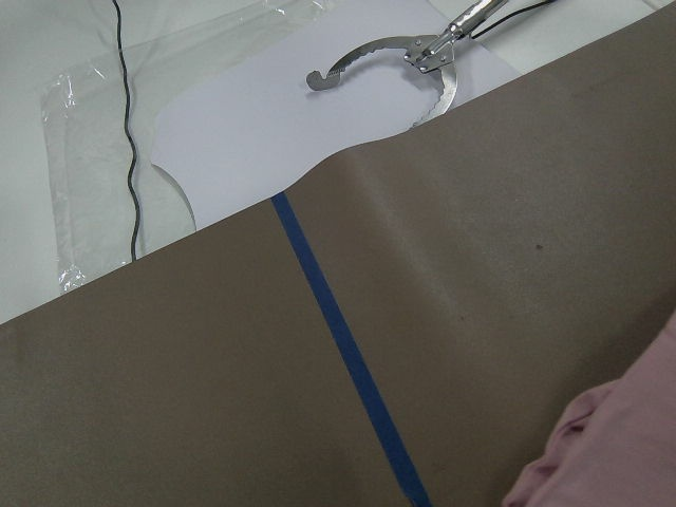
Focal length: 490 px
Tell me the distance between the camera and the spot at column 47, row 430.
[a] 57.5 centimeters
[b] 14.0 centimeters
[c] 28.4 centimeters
[c] 28.4 centimeters
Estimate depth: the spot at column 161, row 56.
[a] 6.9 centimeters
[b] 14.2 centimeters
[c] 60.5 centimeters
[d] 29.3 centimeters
[c] 60.5 centimeters
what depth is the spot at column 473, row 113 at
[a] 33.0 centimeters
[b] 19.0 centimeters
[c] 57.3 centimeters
[a] 33.0 centimeters
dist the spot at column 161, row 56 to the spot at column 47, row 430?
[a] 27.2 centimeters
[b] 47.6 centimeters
[b] 47.6 centimeters
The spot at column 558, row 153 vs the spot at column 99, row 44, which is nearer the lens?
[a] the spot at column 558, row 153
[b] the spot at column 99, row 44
[a] the spot at column 558, row 153
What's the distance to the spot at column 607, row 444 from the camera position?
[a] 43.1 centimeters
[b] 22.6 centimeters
[b] 22.6 centimeters
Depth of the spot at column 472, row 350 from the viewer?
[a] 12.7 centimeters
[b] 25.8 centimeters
[b] 25.8 centimeters
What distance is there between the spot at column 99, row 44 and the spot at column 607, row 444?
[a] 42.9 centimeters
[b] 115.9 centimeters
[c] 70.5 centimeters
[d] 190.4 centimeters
[c] 70.5 centimeters
